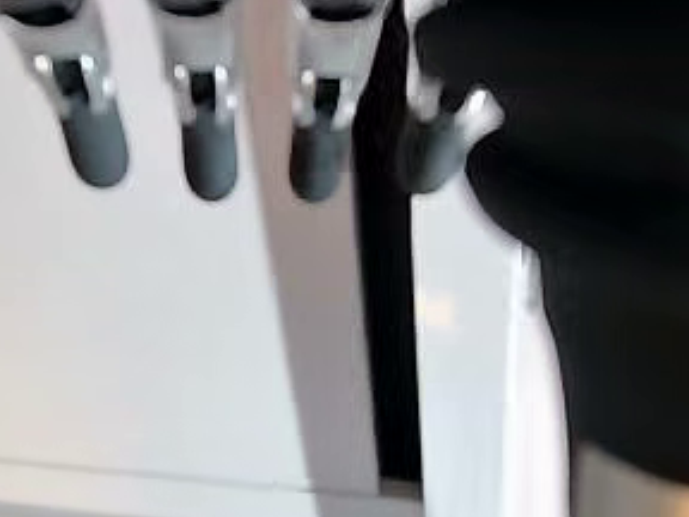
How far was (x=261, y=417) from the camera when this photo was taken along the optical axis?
12.94 inches

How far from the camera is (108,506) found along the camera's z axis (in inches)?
15.42

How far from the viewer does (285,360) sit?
30.9 cm

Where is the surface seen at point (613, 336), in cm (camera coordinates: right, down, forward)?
(1.7, 0.5, 4.9)

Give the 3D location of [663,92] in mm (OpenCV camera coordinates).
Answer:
(16, -8, 42)

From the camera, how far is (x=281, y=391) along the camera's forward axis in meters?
0.318

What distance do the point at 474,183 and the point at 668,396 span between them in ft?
0.073

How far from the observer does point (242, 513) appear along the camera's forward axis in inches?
14.43

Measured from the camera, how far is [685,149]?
0.138 feet

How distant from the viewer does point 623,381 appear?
54 mm

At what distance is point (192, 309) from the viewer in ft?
1.017

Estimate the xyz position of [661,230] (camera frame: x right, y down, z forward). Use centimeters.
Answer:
(1.7, -0.1, 4.4)

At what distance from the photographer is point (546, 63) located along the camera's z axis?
49 millimetres
